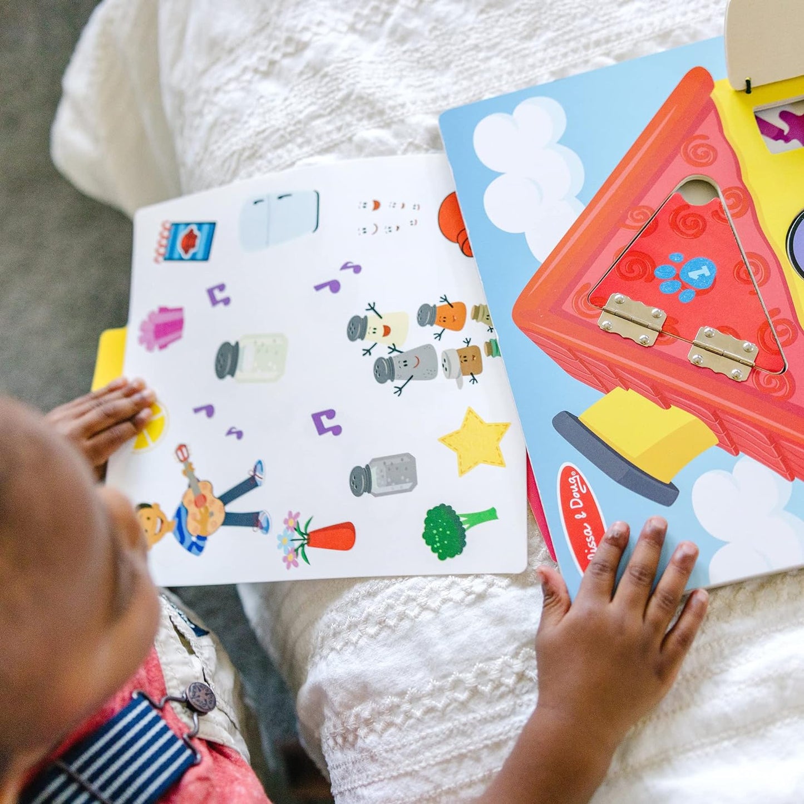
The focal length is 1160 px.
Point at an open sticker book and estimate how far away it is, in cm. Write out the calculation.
Position in the image: (319, 384)
Edge pixels: (261, 178), (377, 574)
Size in the image = sqrt((377 - 261)^2 + (574 - 178)^2) = 413 px
Actual size: about 23.0 cm
Distance from the camera = focal length * actual size / size in the image = 1160 * 23.0 / 413 = 64.6 cm
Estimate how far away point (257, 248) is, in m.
0.682
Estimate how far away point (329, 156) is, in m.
0.685
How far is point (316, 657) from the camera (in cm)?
61.3
